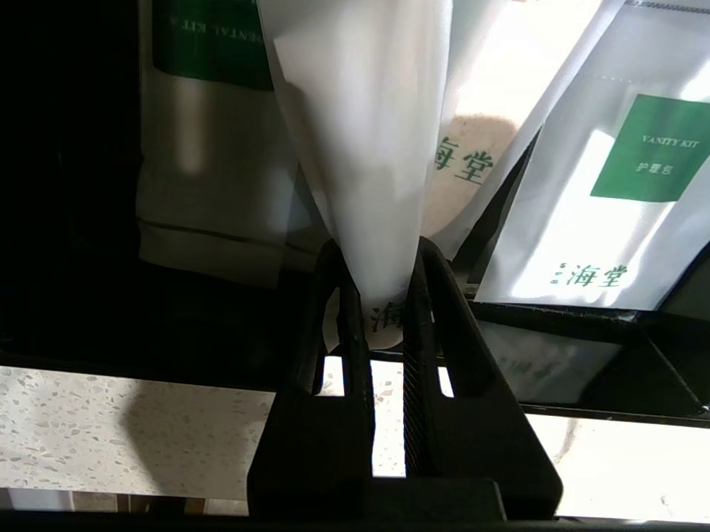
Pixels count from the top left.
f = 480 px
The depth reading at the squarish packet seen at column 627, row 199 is 13.9 cm.
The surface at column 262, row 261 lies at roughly 14.0 cm from the camera.
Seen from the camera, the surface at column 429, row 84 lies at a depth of 8.6 cm.
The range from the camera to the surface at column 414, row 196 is 9.9 cm.
